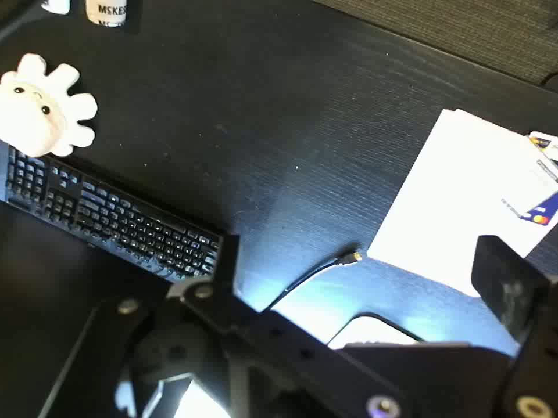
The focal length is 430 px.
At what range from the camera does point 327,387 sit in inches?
2.89

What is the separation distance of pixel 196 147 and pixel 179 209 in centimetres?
14.2

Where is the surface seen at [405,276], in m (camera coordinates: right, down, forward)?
(0.226, 0.120, 0.763)

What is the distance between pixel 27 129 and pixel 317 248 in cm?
50.7

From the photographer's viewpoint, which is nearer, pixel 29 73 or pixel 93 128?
pixel 29 73

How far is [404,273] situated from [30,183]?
71.1cm

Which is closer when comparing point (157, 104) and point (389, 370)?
point (389, 370)

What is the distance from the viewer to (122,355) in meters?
0.09

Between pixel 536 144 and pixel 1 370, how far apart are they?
0.82m

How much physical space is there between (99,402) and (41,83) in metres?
0.72

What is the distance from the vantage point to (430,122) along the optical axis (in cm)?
60.2

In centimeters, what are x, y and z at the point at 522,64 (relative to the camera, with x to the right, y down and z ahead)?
(30.3, -18.0, 53.2)

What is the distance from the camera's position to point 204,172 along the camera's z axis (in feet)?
2.43

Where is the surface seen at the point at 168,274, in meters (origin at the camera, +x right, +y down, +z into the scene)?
(-0.220, 0.131, 0.846)

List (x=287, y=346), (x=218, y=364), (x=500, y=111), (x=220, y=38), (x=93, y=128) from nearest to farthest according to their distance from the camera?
(x=287, y=346) → (x=218, y=364) → (x=500, y=111) → (x=220, y=38) → (x=93, y=128)

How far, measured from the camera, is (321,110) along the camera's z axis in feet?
2.07

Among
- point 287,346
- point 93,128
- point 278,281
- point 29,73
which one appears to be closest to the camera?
point 287,346

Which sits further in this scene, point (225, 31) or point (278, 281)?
point (278, 281)

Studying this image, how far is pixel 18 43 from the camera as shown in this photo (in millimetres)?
686

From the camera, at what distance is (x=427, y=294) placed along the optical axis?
77.3 centimetres

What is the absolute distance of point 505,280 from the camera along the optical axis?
138 millimetres

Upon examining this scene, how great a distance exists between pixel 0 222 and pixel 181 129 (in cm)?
42.4

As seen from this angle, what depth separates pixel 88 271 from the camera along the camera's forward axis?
0.81m
